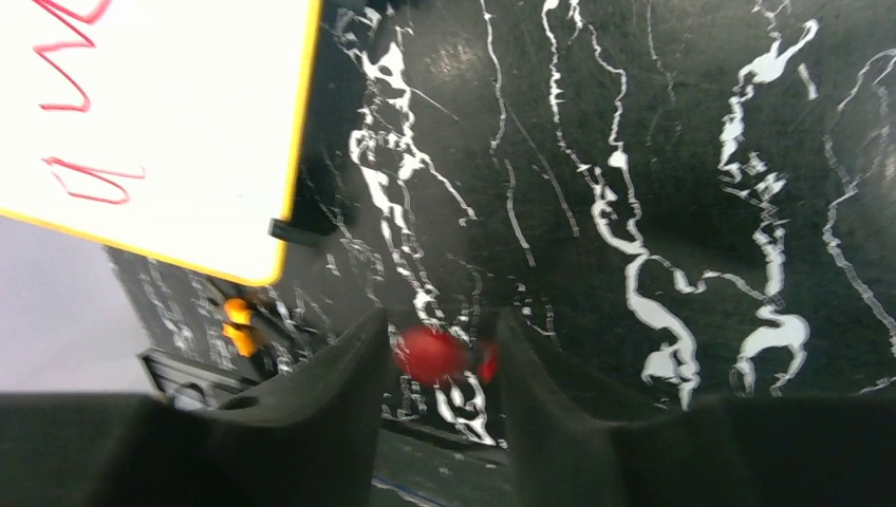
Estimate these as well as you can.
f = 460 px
the whiteboard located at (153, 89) left or right of hand: Left.
the whiteboard along-axis offset from fingertips: 0.146 meters.
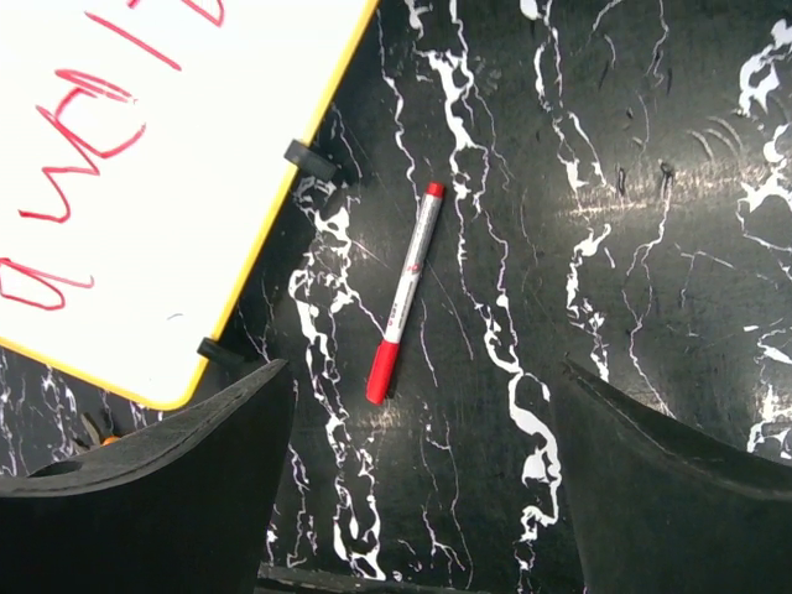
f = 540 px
the red cap located at (389, 349) left or right of hand: Left.
the whiteboard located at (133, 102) along-axis offset from fingertips: 0.214 meters.
